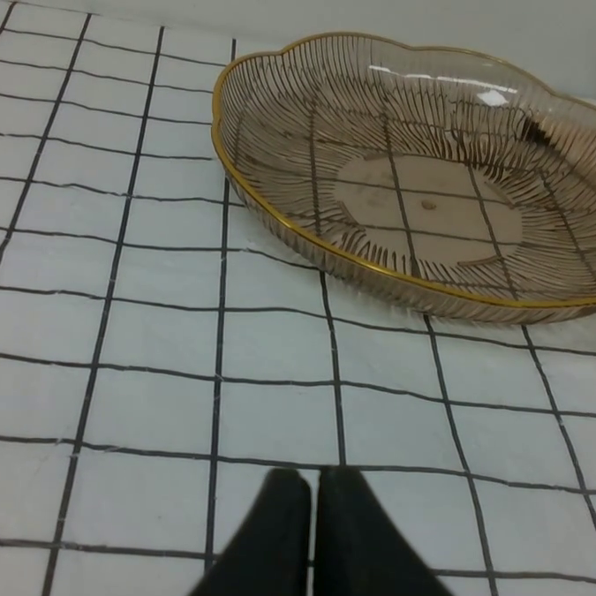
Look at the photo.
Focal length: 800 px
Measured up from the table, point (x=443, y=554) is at 0 centimetres.
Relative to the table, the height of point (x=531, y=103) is 3 centimetres.
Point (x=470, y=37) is 3 centimetres above the table.
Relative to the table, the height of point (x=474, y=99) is 2 centimetres.
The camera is 22 centimetres above the table.
